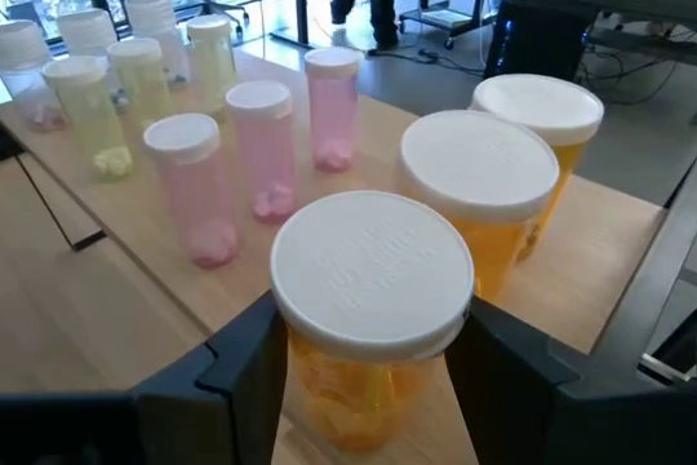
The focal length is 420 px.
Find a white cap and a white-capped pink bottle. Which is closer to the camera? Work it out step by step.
White cap: pixel (479, 163), depth ≈ 12.3 cm
White-capped pink bottle: pixel (333, 63), depth ≈ 19.5 cm
Comparison: 12.3 < 19.5
Answer: white cap
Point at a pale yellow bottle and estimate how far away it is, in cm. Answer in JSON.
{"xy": [75, 75], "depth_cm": 19.7}
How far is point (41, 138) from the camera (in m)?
0.27
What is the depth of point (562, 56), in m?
2.24
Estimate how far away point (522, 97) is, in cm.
15.3
